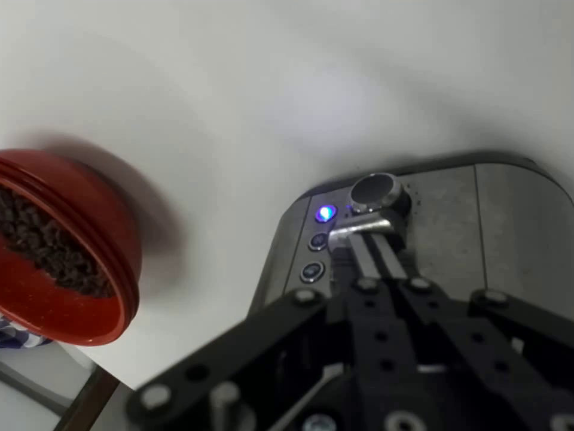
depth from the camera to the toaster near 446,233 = 16.5 cm
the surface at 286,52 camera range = 21.6 cm
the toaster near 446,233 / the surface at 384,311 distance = 6.4 cm
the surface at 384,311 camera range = 11.3 cm
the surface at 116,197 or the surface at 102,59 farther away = the surface at 116,197
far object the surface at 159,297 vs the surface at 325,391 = the surface at 159,297
